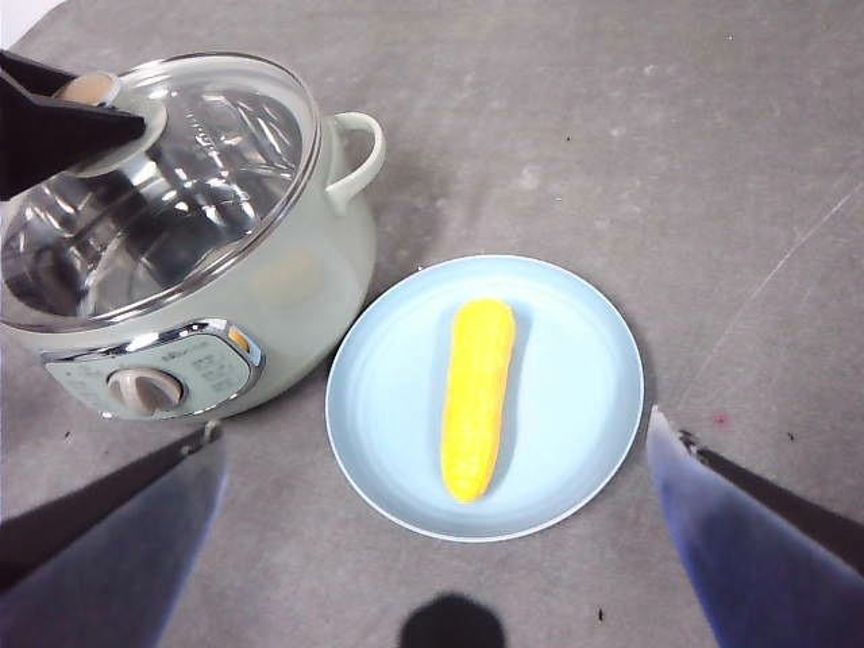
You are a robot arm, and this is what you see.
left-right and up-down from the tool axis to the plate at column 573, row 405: 84 millimeters right, 118 millimeters down
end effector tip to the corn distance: 234 millimeters
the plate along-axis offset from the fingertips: 227 millimeters
